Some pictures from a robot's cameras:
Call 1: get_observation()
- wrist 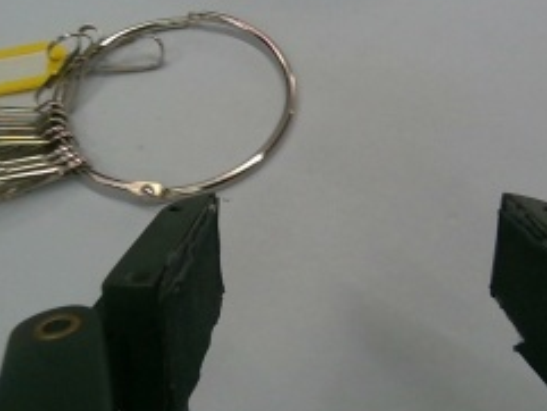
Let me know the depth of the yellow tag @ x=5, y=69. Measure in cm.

About 20.4 centimetres.

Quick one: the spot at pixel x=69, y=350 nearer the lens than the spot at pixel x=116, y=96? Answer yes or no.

yes

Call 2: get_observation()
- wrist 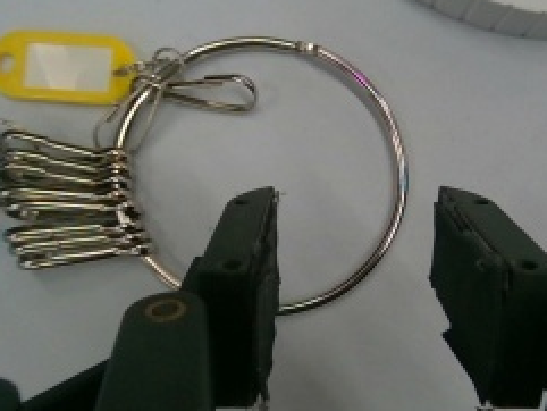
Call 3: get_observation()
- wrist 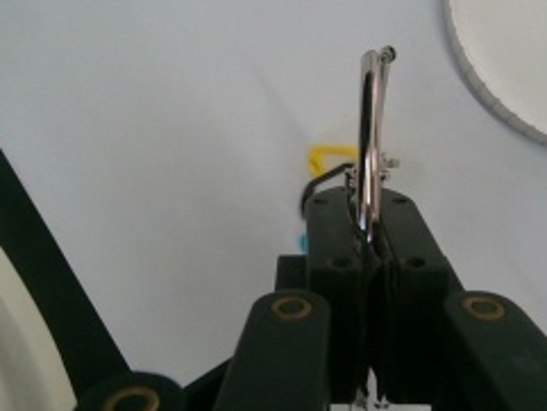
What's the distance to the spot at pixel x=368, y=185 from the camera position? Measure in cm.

It's 10.3 centimetres away.

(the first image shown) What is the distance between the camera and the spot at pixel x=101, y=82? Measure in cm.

I'd say 19.8 centimetres.

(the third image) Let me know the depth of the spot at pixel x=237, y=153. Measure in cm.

26.7 centimetres or so.

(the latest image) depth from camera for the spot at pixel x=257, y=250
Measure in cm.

Depth: 26.2 centimetres.

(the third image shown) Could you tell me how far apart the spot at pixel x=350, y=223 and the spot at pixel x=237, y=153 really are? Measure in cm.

Estimated: 17.7 centimetres.

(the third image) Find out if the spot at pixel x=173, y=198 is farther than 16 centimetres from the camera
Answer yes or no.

yes

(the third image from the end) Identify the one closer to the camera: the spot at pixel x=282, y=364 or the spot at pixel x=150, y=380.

Should be the spot at pixel x=150, y=380.

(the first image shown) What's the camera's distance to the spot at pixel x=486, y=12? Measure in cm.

The camera is 19.6 centimetres from the spot at pixel x=486, y=12.

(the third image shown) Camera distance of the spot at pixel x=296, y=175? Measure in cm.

Roughly 25.8 centimetres.

